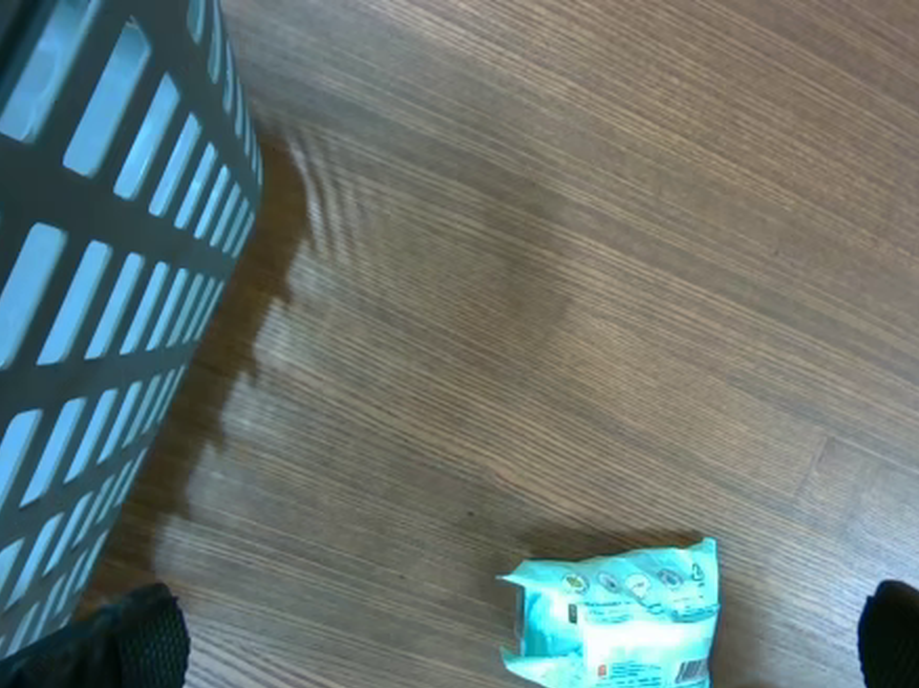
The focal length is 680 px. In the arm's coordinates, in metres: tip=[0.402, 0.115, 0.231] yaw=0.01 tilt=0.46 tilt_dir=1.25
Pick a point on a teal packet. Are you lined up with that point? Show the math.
Teal packet: at (615, 628)
Where the gripper would land: (444, 435)
Offset right in the picture ≈ 0.078 m
Offset up in the picture ≈ -0.086 m
Picture right, in the arm's axes = (cos(yaw), sin(yaw)) = (cos(0.01), sin(0.01)) = (1.000, 0.010)
Picture up, in the arm's axes = (-sin(yaw), cos(yaw)) = (-0.010, 1.000)
Move = offset right * picture right + offset up * picture up = 0.078 * (1.000, 0.010) + (-0.086) * (-0.010, 1.000) = (0.079, -0.085) m
Target = tip + move = (0.402, 0.115) + (0.079, -0.085) = (0.481, 0.030) m
Distance to move = sqrt(0.079^2 + (-0.085)^2) = 0.116 m
Lined up (within 0.02 m)? 0.116 >= 0.02, so no
